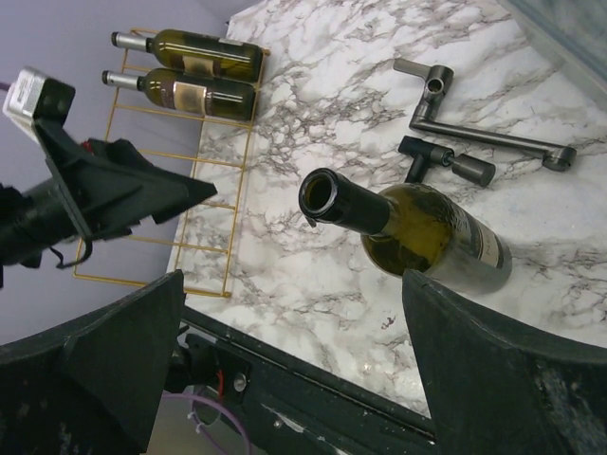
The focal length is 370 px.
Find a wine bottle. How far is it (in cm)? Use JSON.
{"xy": [169, 89], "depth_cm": 69.5}
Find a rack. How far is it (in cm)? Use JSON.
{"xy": [207, 293], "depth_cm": 72.5}
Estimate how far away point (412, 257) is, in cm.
25.8
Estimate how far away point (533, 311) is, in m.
0.375
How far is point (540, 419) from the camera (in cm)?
6.1
